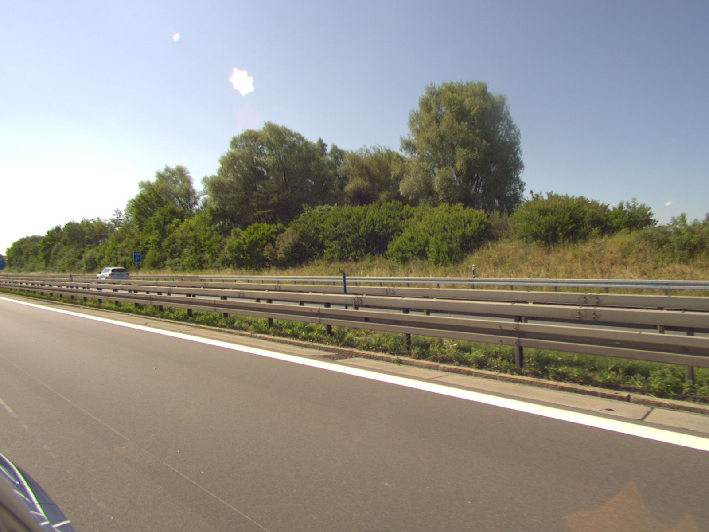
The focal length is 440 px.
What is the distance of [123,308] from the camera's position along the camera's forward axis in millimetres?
16273

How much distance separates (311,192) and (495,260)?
103 feet

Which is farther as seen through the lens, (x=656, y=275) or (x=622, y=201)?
(x=622, y=201)

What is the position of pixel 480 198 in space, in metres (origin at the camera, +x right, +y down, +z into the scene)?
(12.89, -6.72, 44.54)

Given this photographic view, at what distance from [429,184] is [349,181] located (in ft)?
46.8

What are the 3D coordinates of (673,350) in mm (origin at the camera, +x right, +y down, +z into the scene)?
(3387, 877, 4530)

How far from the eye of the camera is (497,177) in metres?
43.7

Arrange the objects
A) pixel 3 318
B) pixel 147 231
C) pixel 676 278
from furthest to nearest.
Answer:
pixel 147 231 → pixel 676 278 → pixel 3 318

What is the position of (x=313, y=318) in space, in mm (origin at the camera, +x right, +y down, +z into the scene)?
(-786, 1003, 8657)

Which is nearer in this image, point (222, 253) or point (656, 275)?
point (656, 275)

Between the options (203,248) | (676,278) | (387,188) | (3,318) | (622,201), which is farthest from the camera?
(387,188)

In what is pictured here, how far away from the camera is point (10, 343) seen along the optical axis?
949cm

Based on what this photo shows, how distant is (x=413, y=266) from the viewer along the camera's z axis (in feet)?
100

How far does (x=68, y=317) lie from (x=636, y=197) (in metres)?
27.7

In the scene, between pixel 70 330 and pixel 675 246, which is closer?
pixel 70 330

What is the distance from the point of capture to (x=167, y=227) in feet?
211

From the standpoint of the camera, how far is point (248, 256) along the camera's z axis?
4478 centimetres

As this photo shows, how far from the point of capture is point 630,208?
24.9 meters

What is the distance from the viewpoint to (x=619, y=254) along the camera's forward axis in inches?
859

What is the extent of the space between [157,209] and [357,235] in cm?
4650

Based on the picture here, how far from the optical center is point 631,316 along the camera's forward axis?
5.08m

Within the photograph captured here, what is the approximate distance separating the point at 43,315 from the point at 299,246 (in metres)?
25.6

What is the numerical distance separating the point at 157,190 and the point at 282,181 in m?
36.8
